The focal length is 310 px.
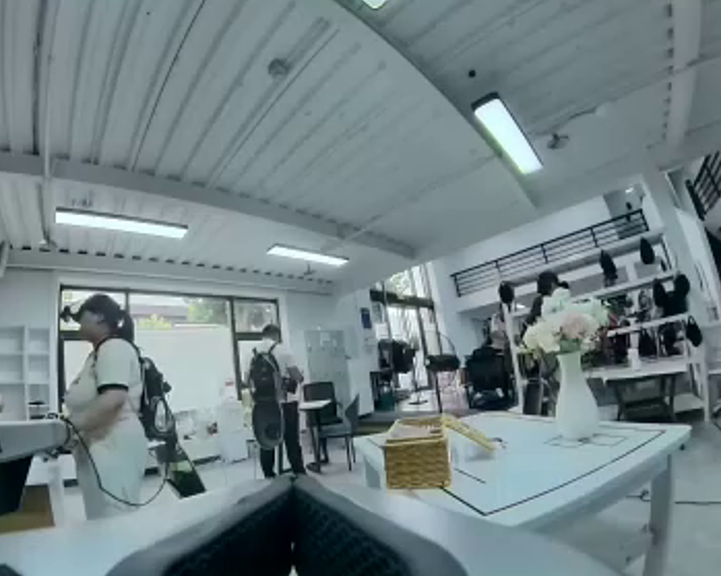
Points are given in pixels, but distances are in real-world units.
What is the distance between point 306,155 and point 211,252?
218.9 centimetres

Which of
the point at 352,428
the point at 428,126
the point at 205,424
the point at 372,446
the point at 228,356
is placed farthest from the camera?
the point at 228,356

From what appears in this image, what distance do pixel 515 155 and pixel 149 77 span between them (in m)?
2.789

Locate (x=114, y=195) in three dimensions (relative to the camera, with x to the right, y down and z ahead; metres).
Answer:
(-2.284, -0.972, 2.374)

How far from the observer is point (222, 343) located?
4582 mm

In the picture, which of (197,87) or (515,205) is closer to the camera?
(197,87)

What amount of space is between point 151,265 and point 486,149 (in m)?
4.266

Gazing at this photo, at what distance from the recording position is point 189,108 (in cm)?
186.3

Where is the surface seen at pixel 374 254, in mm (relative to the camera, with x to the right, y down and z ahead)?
(234, -525, 5033)

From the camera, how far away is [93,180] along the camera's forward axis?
6.335 ft

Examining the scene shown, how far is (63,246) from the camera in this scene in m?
2.823

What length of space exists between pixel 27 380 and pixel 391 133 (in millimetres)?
4521

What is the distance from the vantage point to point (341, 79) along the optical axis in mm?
2006

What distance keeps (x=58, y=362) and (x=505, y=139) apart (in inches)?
210.78

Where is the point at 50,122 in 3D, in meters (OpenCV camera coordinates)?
(-2.108, -1.295, 1.447)

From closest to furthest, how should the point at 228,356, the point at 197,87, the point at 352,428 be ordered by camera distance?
the point at 197,87 < the point at 352,428 < the point at 228,356

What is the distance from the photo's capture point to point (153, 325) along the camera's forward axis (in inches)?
153.04

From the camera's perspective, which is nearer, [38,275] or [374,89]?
[374,89]

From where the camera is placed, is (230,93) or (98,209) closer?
(230,93)

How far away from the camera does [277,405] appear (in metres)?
2.635

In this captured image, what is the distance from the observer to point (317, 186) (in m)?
3.172

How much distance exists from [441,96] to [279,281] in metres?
3.977

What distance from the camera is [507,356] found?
4.280m
